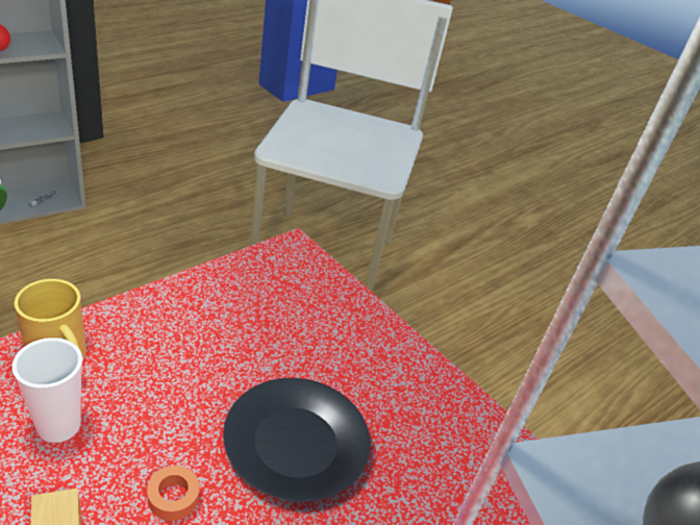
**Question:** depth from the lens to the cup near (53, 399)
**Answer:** ~710 mm

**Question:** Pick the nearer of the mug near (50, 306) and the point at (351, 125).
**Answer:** The mug near (50, 306)

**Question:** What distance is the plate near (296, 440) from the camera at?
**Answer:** ~821 mm

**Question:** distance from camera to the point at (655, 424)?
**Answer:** ~394 mm

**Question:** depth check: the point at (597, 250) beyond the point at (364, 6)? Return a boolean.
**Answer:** False

